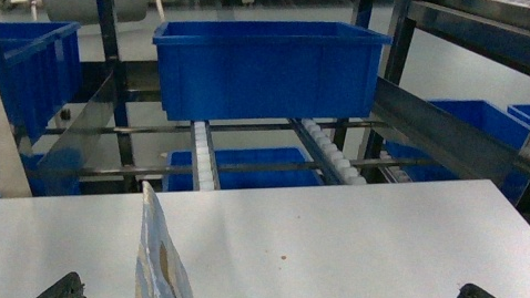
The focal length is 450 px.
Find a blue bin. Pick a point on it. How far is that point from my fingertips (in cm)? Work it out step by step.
Where the fingertips would meet: at (269, 290), depth ≈ 10.1 cm
Blue bin: at (305, 71), depth ≈ 89.8 cm
Ahead = object depth - fingertip depth = 89.8 - 10.1 = 79.7 cm
Right of the fingertips ≈ 14.4 cm
Down from the fingertips ≈ -26.3 cm
Distance = √(ahead² + right² + down²) = √(79.7² + 14.4² + (-26.3)²) = 85.2 cm
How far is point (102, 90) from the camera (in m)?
0.993
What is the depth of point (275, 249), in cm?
44.7
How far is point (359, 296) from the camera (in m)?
0.403
